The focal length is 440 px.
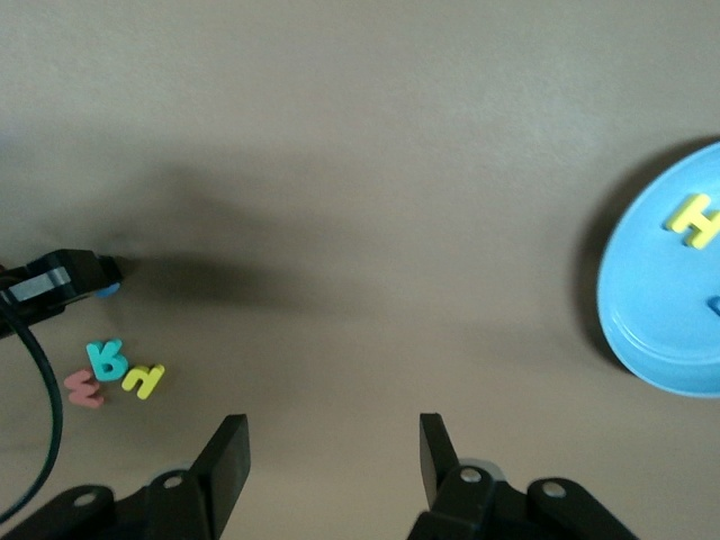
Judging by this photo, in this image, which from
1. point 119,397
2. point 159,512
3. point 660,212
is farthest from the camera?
point 119,397

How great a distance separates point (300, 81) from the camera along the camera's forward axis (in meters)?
0.297

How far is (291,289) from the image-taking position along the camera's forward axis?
1.118ft

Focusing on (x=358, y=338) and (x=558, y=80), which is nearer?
(x=558, y=80)

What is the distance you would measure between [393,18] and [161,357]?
312 millimetres

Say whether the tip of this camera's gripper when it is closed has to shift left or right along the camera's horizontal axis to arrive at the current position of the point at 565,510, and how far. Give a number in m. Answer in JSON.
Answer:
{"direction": "right", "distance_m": 0.056}

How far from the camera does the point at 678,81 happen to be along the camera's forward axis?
29.4 centimetres

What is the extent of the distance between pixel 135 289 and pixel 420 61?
0.898 ft

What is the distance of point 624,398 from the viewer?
1.196 ft

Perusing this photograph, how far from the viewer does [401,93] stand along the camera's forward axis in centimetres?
29.9

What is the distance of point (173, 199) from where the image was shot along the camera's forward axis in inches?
12.68

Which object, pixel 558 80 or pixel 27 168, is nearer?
pixel 558 80

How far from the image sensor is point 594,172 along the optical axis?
1.022 feet

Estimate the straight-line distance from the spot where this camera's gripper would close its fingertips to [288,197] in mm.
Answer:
199

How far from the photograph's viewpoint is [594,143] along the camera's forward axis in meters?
0.306

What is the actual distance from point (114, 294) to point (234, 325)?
0.098 m

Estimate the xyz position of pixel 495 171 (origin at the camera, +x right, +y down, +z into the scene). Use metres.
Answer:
(0.096, -0.072, 0.313)

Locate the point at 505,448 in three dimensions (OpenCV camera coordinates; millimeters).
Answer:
(126, 155, 380)

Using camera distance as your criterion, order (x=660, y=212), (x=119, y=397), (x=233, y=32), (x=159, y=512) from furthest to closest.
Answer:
(x=119, y=397) > (x=660, y=212) > (x=233, y=32) > (x=159, y=512)

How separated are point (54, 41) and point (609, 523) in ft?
1.281

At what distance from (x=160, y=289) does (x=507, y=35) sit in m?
0.314

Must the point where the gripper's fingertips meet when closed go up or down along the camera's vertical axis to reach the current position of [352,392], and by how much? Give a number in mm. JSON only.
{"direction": "down", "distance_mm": 41}

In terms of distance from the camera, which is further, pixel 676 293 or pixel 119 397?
pixel 119 397

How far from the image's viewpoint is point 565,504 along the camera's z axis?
9.8 centimetres

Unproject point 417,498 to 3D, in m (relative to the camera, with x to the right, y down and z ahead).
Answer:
(0.051, 0.208, 0.397)

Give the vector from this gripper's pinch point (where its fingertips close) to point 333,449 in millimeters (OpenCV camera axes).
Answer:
(-15, 97, 219)
